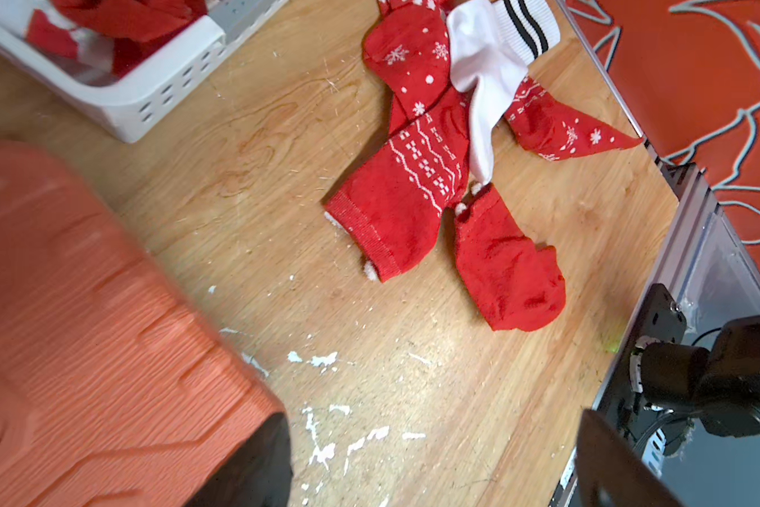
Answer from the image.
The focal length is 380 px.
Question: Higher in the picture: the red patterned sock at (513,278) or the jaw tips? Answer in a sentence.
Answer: The red patterned sock at (513,278) is higher in the picture.

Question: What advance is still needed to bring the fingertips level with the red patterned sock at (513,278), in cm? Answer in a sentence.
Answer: Projected onto the approach axis, the distance from the fingertips to the red patterned sock at (513,278) comes to 21.4 centimeters.

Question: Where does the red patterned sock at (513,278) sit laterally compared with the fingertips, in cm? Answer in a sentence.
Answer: The side-to-side move that centers the gripper on the red patterned sock at (513,278) is 7.3 centimeters to the right.

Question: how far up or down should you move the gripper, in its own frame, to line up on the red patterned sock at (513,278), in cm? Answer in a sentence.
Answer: The gripper's vertical error to the red patterned sock at (513,278), expressed in its own frame, is 11.1 centimeters down.

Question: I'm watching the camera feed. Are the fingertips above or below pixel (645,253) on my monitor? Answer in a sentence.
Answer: In the camera image, the fingertips are below pixel (645,253).

